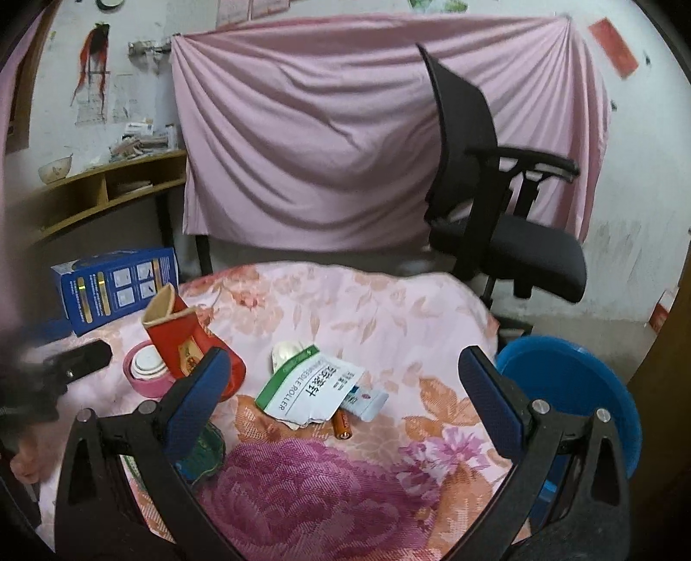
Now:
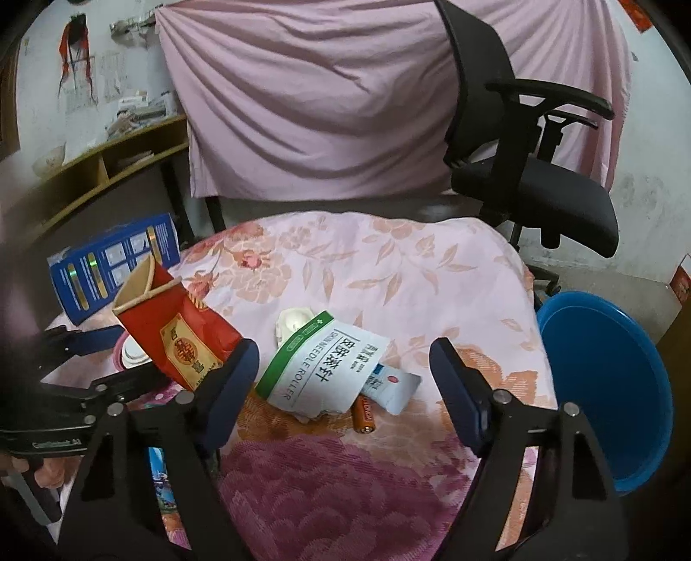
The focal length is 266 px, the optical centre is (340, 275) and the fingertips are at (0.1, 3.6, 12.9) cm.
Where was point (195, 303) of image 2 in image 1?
[204, 330]
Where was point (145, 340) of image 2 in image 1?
[166, 355]
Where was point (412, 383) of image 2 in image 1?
[381, 399]
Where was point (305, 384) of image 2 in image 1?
[297, 398]
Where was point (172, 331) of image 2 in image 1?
[186, 350]
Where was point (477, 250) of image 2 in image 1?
[442, 301]
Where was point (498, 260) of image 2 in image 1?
[459, 309]
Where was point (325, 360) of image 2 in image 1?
[313, 380]
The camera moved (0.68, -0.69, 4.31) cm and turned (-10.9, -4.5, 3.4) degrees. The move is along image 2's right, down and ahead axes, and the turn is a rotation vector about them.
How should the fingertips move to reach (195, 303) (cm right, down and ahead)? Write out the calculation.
Same point in image 1: (204, 330)
Lens distortion: noticeable, but triangulation still works here
With the camera's turn undone = (204, 330) rotated by (10.9, 4.5, -3.4) degrees = (234, 285)
Shift in x = 234 − 195 = 39 px
Pixels from centre = 234 − 340 = -106 px
Depth = (focal length × move right − pixels from centre × move ahead) / shift = (266 × 0.68 − (-106) × 4.31) / 39 = (180.88 − (-456.86)) / 39 = 637.74 / 39 = 16.4 cm
Right of the camera ≈ -10.1 cm
Down from the camera ≈ 2.0 cm
Offset = (right, down, depth) − fingertips = (-10.1, 2.0, 16.4) − (0.1, 3.6, 12.9) = (-10.2, -1.6, 3.5) cm
Is that point where the fingertips would close? no
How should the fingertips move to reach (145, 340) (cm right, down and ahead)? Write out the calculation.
Same point in image 1: (166, 355)
Lens distortion: too large to triangulate
Depth by eye ≈ 11.0 cm
Right of the camera ≈ -10.4 cm
Down from the camera ≈ 3.5 cm
Offset = (right, down, depth) − fingertips = (-10.4, 3.5, 11.0) − (0.1, 3.6, 12.9) = (-10.5, -0.1, -1.9) cm
Is that point where the fingertips would close? no
